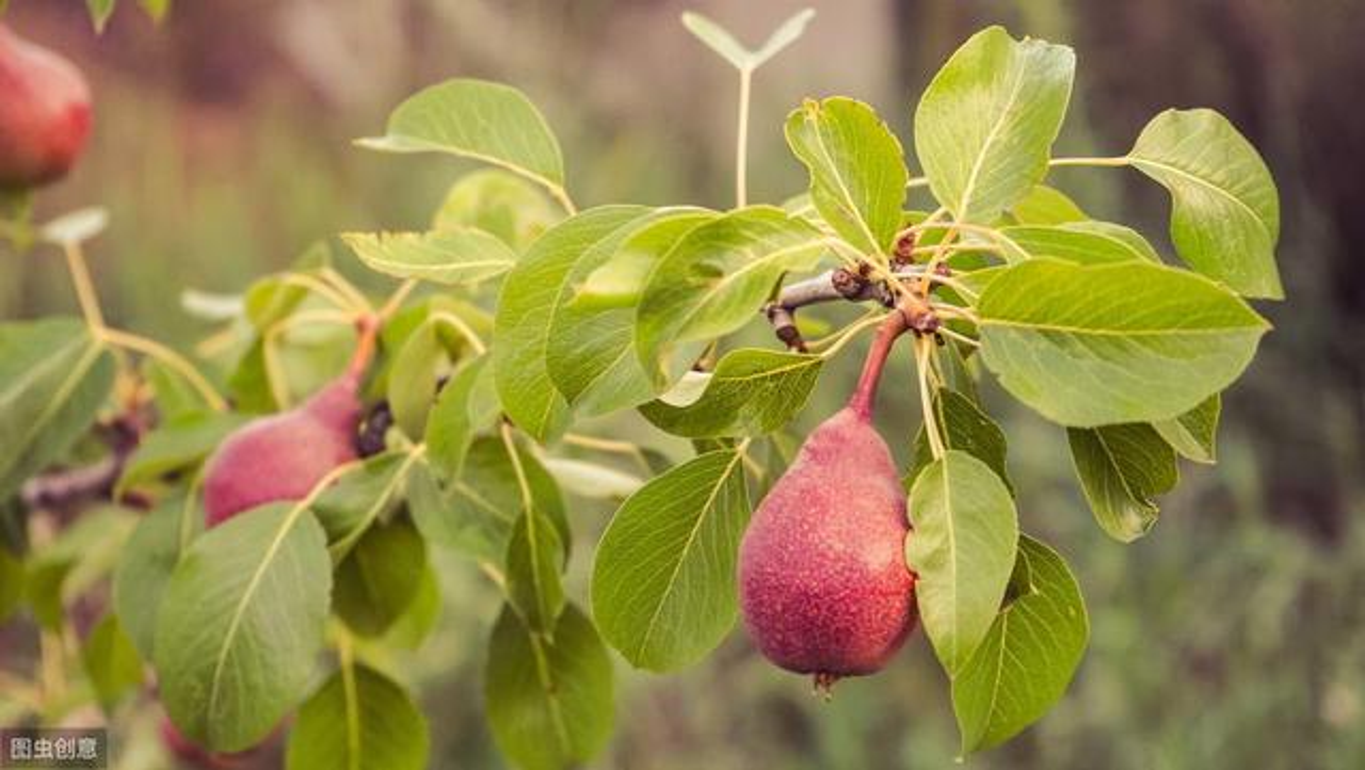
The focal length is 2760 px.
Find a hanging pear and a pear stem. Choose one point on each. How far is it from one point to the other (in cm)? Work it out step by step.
Hanging pear: pixel (834, 547), depth ≈ 66.9 cm
Pear stem: pixel (877, 363), depth ≈ 70.3 cm
Gap in the image plane ≈ 4.7 cm
Depth gap = 70.3 − 66.9 = 3.4 cm
Distance = √(gap in the image plane² + depth gap²) = √(4.7² + 3.4²) = 5.8 cm
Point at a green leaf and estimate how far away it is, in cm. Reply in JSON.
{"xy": [1114, 340], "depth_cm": 64.1}
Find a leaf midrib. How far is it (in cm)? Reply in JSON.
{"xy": [1125, 331], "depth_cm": 63.9}
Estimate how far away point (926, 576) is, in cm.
66.0
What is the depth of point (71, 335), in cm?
98.9
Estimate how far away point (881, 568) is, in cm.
66.9
